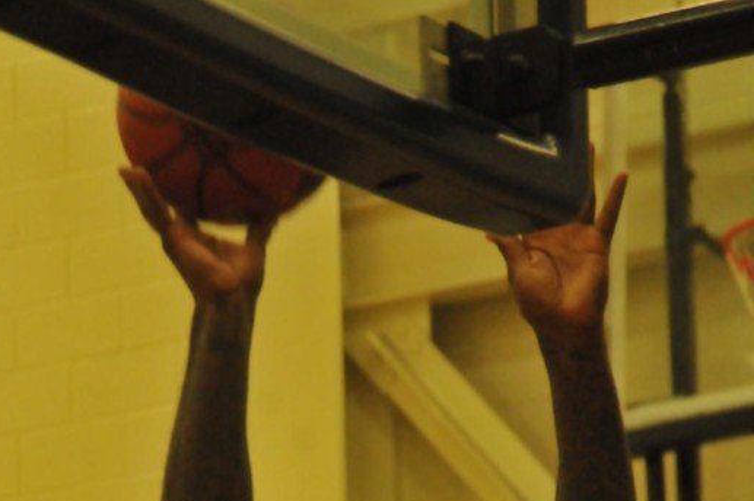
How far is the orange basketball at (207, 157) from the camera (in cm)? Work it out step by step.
Endpoints: (116, 95), (322, 185)
Real size ≈ 31.0 cm
Size in the image = √((322 − 116)² + (185 − 95)²) = 225 px
Focal length ≈ 5140 px
Distance = focal length × real size / size in the image = 5140 × 31.0 / 225 = 708.2 cm
